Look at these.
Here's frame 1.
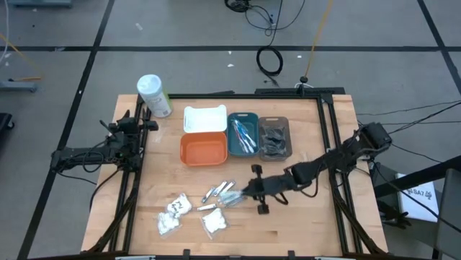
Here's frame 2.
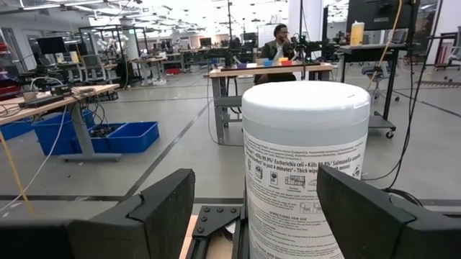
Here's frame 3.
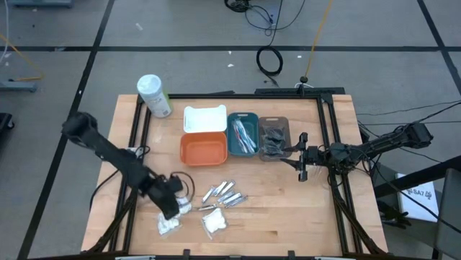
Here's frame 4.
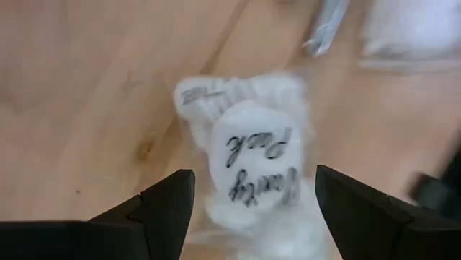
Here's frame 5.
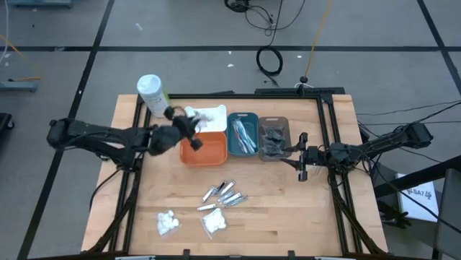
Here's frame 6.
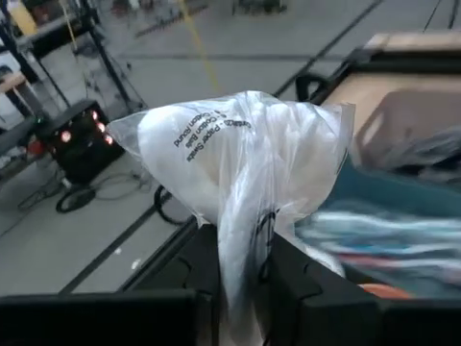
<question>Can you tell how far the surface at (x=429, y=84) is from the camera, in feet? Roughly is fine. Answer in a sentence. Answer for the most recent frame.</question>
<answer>I'd estimate 2 feet.</answer>
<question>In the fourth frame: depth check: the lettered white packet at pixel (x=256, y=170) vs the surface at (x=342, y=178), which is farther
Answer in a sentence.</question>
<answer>That would be the lettered white packet at pixel (x=256, y=170).</answer>
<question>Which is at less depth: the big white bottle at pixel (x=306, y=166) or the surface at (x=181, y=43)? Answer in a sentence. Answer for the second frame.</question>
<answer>Pretty sure it's the big white bottle at pixel (x=306, y=166).</answer>
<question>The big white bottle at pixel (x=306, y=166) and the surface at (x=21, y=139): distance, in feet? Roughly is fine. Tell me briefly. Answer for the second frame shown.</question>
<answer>14 feet or so.</answer>
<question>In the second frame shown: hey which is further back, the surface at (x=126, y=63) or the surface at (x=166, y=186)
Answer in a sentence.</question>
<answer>The more distant is the surface at (x=126, y=63).</answer>
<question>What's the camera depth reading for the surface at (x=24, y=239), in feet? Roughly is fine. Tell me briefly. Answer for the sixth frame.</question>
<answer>About 6 feet.</answer>
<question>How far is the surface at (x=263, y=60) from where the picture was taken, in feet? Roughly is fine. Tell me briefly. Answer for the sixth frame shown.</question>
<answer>Roughly 9 feet from the viewpoint.</answer>
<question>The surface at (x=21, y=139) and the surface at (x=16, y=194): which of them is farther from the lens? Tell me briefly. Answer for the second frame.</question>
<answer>The surface at (x=21, y=139), by depth.</answer>
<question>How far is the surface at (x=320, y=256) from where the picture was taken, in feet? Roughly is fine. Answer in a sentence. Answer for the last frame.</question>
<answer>The camera is 1 foot from the surface at (x=320, y=256).</answer>
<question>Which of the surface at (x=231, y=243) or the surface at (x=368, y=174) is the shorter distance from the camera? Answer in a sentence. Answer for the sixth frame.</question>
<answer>The surface at (x=231, y=243) is closest.</answer>
